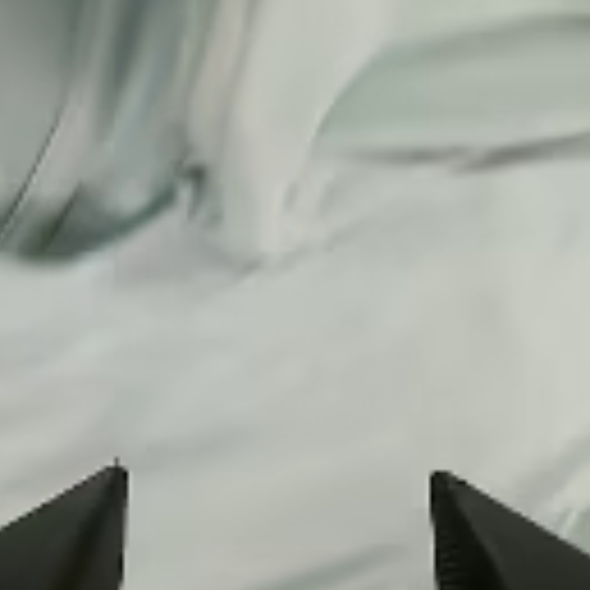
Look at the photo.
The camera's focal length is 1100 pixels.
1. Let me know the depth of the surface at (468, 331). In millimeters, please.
321 mm
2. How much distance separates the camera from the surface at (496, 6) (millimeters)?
257 mm
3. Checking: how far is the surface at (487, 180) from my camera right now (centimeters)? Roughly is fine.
29 cm
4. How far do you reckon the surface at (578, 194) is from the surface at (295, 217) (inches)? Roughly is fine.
4 in
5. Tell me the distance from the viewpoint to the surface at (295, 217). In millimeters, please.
258 mm
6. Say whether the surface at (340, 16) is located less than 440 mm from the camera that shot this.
Yes
